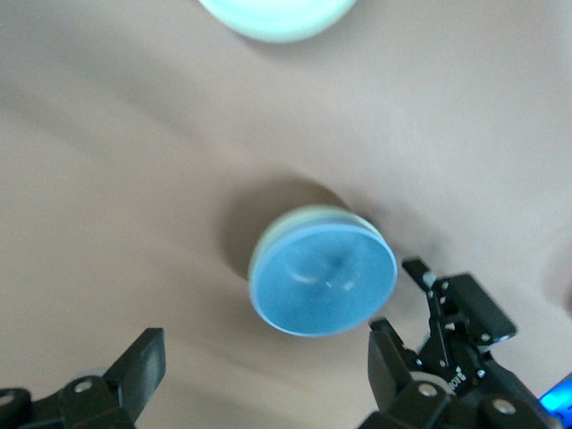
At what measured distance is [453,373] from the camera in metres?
0.290

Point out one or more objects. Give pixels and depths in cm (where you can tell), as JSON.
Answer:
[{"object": "green bowl", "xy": [274, 228], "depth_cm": 32.9}, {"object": "mint-green bowl", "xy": [278, 12]}, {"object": "blue bowl", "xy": [323, 280], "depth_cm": 36.8}]

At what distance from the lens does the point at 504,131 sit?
1.104 feet

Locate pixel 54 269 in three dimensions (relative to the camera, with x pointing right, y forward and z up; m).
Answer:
(-0.234, 0.344, -0.051)

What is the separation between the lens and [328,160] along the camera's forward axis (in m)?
0.328

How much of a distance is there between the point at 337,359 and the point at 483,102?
346 mm

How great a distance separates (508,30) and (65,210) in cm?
42.5

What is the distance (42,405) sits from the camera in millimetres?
103

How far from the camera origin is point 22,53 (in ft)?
0.848

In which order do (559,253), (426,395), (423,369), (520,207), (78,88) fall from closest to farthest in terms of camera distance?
(426,395) → (78,88) → (423,369) → (520,207) → (559,253)

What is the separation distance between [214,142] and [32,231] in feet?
0.632

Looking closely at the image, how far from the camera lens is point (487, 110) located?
1.066 feet

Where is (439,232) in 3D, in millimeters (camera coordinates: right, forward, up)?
(167, 383, -16)

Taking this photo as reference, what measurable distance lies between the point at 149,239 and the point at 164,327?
11.7cm

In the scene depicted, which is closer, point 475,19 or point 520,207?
point 475,19

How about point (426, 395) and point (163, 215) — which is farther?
point (163, 215)

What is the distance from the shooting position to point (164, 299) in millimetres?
378

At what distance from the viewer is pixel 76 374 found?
1.342 ft
